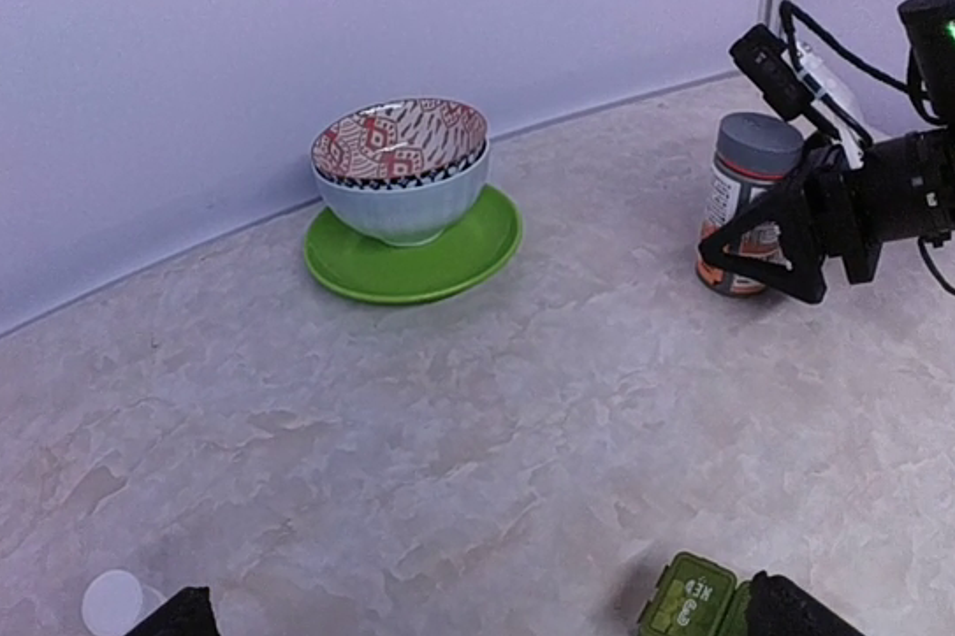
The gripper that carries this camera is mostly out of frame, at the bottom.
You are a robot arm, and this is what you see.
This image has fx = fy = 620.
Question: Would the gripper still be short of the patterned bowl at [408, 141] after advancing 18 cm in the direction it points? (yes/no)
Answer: Yes.

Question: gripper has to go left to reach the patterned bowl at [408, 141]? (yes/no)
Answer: Yes.

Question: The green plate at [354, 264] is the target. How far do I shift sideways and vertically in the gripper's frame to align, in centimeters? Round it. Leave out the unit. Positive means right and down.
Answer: -8, 6

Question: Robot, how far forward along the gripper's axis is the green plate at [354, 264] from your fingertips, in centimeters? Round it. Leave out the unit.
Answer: 33

